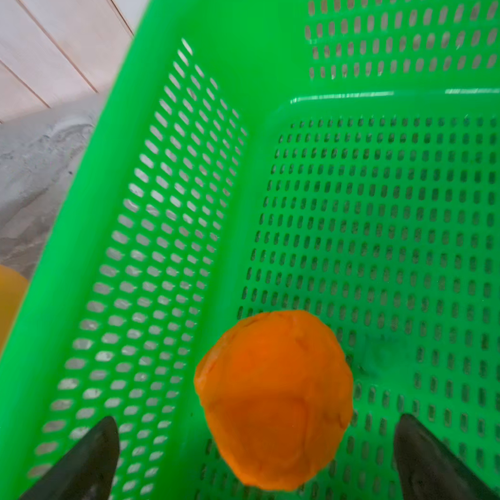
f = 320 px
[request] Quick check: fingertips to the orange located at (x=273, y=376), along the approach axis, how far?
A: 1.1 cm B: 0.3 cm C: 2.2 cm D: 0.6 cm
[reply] C
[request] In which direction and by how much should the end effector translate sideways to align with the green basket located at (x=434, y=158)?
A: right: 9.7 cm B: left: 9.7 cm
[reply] A
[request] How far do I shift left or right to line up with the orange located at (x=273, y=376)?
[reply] Right: 0.4 cm.
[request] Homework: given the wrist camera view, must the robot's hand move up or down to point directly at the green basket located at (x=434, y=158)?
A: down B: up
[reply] B
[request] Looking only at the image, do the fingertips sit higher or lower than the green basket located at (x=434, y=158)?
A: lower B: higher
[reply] A
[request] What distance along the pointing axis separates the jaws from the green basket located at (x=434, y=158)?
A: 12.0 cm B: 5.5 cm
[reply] A
